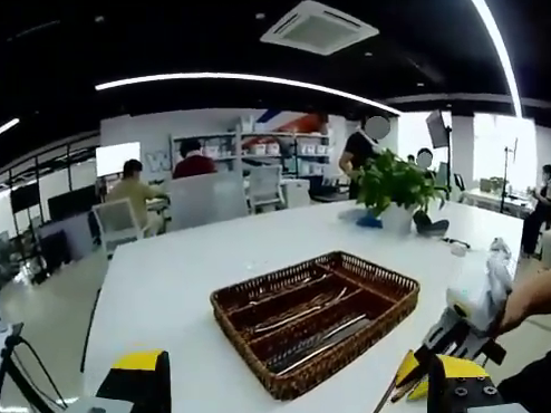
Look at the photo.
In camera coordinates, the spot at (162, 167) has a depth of 13 ft.
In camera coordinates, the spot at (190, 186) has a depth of 4 ft.
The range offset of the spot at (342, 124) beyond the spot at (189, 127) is 4 ft.
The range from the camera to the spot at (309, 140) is 16 ft.
